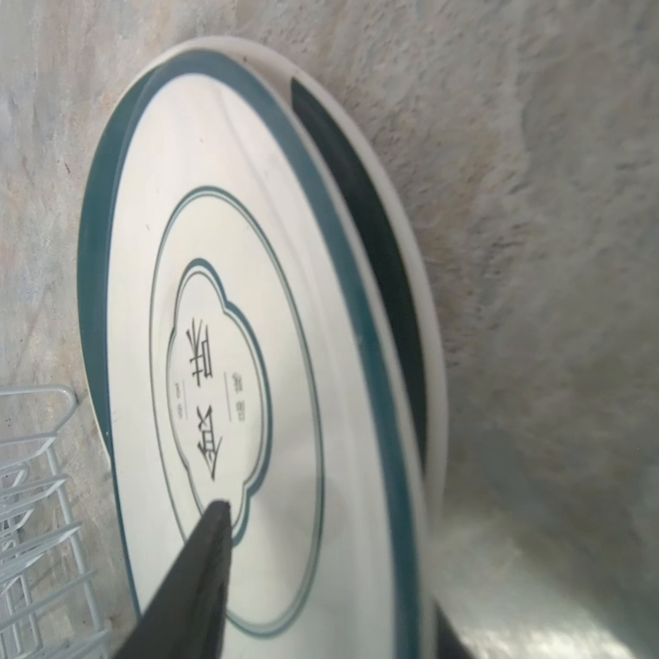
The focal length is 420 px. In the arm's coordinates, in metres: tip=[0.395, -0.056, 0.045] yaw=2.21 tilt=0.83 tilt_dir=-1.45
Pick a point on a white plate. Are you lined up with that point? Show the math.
White plate: at (235, 319)
Spot straight below the gripper: (306, 511)
Gap right in the image ≈ -0.032 m
Gap up in the image ≈ 0.039 m
Image right, in the arm's axes = (cos(yaw), sin(yaw)) = (cos(2.21), sin(2.21)) = (-0.597, 0.803)
Image up, in the arm's axes = (-sin(yaw), cos(yaw)) = (-0.803, -0.597)
Move = gap right * image right + gap up * image up = -0.032 * (-0.597, 0.803) + 0.039 * (-0.803, -0.597) = (-0.012, -0.049) m
Goal = tip + move = (0.395, -0.056) + (-0.012, -0.049) = (0.383, -0.105) m
Distance to move = sqrt((-0.012)^2 + (-0.049)^2) = 0.050 m
Lined up (within 0.02 m)? 0.050 >= 0.02, so no
